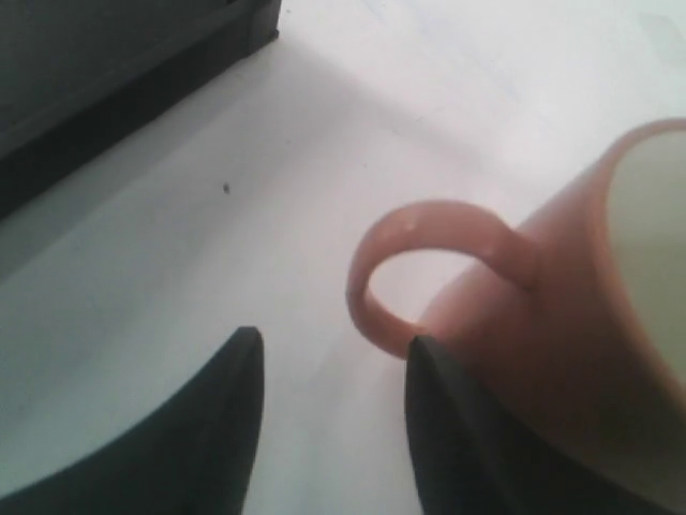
State the up/down offset of the mug at pixel (565, 315) from the gripper's pointing line in the gripper's own frame. No need to be exact.
3 centimeters up
What's the lateral misalignment of the mug at pixel (565, 315) relative to the jaws? No need to be exact.
4 centimeters to the right
